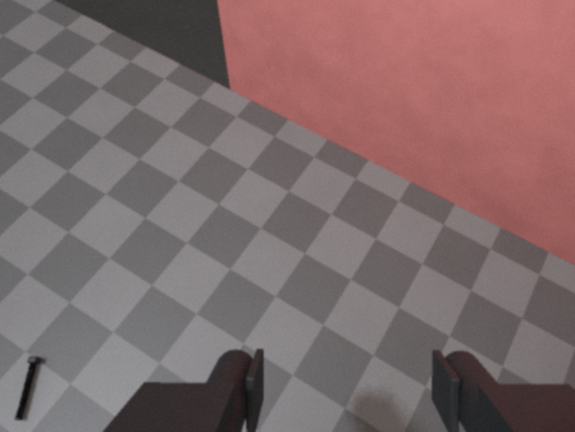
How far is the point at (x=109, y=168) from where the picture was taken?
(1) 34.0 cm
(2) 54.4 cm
1
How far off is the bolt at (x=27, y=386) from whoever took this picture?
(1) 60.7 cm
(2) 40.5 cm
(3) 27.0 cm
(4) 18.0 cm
3
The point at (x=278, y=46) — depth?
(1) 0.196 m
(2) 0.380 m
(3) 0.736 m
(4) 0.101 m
3
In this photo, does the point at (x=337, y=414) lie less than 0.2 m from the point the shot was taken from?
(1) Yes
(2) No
2
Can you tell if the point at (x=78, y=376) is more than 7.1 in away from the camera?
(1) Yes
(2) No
1
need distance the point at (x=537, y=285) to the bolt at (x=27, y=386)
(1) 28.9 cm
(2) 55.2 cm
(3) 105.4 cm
1
